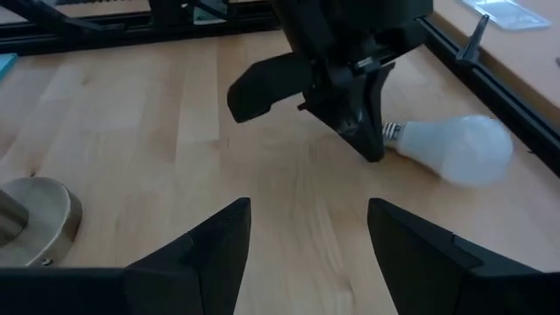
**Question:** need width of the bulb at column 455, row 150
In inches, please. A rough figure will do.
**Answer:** around 2 in

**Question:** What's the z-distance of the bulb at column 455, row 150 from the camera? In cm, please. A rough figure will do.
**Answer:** around 22 cm

